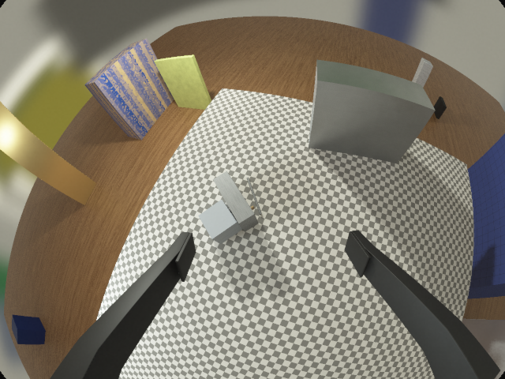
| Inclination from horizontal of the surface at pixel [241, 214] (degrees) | 0° |
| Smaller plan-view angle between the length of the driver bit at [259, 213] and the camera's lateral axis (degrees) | 72° |
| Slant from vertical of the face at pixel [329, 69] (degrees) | 90° |
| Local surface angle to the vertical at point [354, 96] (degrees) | 0° |
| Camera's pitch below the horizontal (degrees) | 63° |
